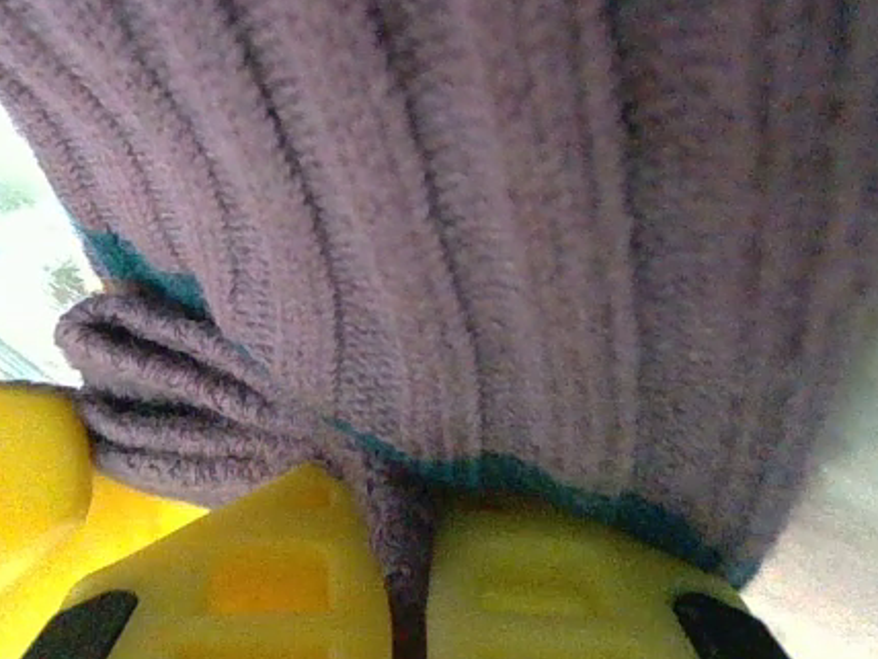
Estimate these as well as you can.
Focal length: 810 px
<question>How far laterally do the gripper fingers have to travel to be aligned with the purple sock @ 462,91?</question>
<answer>right 0.3 centimetres</answer>
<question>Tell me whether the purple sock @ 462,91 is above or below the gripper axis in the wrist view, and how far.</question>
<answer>up 5.6 centimetres</answer>
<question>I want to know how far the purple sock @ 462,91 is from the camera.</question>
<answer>5.0 centimetres</answer>
